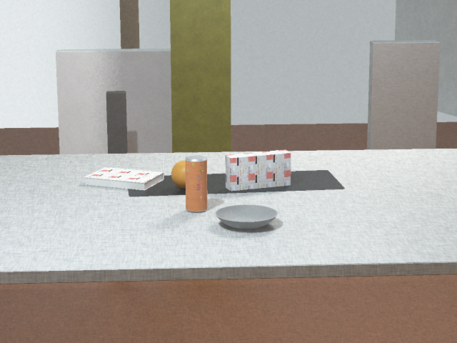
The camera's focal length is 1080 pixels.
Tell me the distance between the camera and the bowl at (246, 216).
2.58 m

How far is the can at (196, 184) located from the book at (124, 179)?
0.33 m

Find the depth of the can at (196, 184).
2.61 m

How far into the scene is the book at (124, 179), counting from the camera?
2.88 m

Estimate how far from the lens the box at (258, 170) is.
2.84 m

